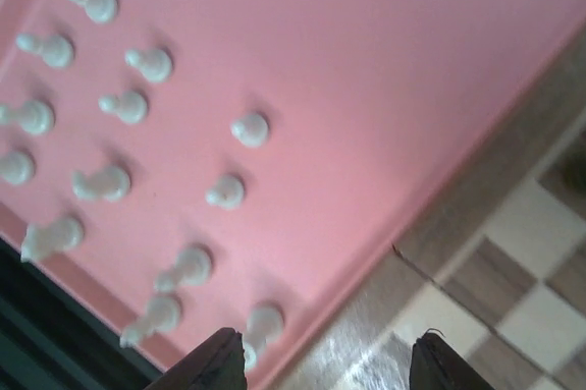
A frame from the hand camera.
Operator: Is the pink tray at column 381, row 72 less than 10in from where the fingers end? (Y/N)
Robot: Y
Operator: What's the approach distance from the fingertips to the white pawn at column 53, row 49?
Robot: around 5.4in
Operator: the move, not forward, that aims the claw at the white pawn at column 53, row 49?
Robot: left 5.5in and up 2.4in
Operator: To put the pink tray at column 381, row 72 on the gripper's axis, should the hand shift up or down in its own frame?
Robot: up
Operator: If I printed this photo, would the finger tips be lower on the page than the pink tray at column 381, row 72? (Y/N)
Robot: Y
